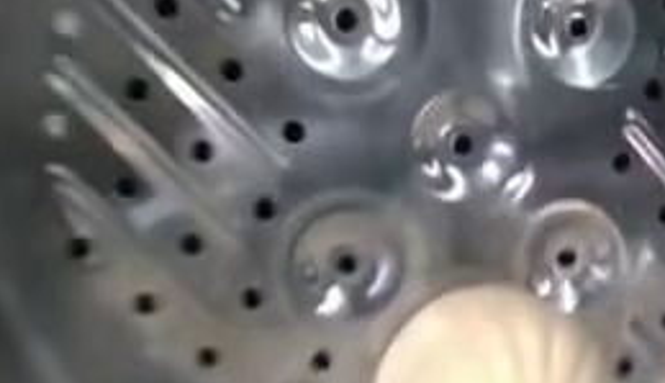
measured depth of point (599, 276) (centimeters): 27.9
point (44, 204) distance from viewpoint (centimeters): 25.9
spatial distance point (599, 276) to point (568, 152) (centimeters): 4.4
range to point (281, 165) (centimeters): 26.6
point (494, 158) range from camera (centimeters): 27.0
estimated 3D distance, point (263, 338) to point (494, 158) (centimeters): 9.4
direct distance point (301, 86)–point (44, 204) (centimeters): 8.2
